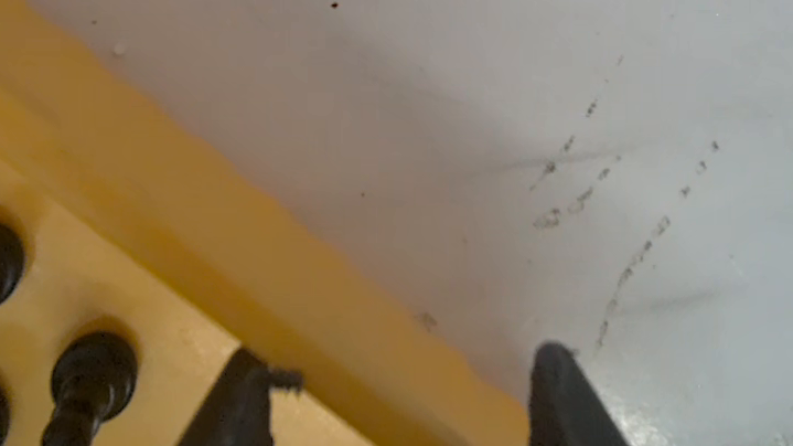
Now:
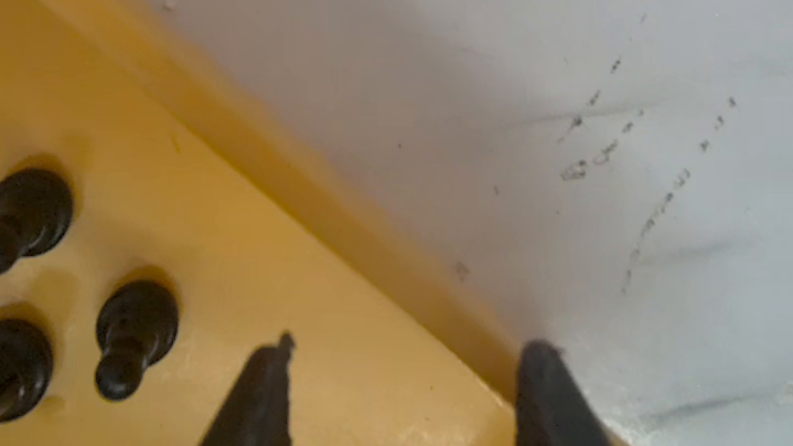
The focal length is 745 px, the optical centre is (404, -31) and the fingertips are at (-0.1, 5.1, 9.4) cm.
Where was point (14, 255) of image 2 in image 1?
out of view
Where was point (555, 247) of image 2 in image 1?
[526, 298]
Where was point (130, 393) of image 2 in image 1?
out of view
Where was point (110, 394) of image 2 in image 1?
out of view
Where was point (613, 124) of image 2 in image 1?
[589, 170]
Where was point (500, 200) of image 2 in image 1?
[467, 250]
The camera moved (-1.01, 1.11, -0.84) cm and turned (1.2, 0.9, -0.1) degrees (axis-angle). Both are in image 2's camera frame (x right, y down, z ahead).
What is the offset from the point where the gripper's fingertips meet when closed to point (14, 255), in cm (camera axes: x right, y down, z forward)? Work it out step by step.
Match in image 1: out of view, so can't triangulate
Depth ≈ 13.8 cm
Right of the camera ≈ -7.2 cm
Down from the camera ≈ 5.0 cm
From the fingertips = (right, down, depth) − fingertips = (-7.2, 5.0, 13.8) − (-0.1, 5.1, 9.4) = (-7.1, -0.1, 4.4) cm
Is that point where the fingertips would close? no
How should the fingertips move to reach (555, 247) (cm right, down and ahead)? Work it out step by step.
Match in image 1: (526, 298)
Lens distortion: small
With the camera's turn undone = (526, 298) rotated by (-1.2, -0.9, 0.1) degrees = (515, 316)
Parallax in y = 316 − 247 = 69 px
Pixels from centre = 316 − (-31) = 347 px
Depth = (focal length × move down − pixels from centre × move ahead) ÷ parallax = (745 × 1.11 − 347 × (-0.84)) ÷ 69 = (826.95 − (-291.48)) ÷ 69 = 1118.43 ÷ 69 = 16.2 cm
Right of the camera ≈ 3.3 cm
Down from the camera ≈ 5.7 cm
From the fingertips = (right, down, depth) − fingertips = (3.3, 5.7, 16.2) − (-0.1, 5.1, 9.4) = (3.4, 0.6, 6.8) cm
Is that point where the fingertips would close? no
